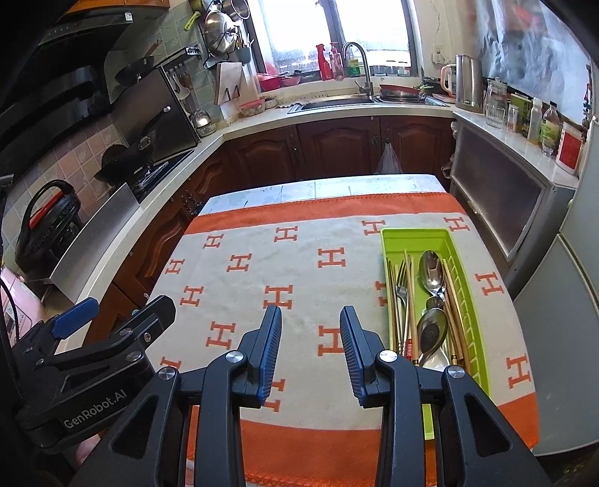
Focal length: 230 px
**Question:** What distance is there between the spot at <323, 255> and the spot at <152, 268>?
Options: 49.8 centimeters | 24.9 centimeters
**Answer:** 49.8 centimeters

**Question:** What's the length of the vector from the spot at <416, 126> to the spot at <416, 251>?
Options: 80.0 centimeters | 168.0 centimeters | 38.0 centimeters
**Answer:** 80.0 centimeters

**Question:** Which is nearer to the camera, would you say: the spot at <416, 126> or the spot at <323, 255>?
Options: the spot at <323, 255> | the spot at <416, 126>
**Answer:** the spot at <323, 255>

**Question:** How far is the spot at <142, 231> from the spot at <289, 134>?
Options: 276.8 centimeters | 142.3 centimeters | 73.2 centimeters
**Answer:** 73.2 centimeters

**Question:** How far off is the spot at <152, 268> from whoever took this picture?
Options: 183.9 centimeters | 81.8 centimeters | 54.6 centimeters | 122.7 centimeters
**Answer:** 54.6 centimeters

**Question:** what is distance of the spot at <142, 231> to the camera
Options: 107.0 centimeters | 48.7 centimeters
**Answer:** 48.7 centimeters

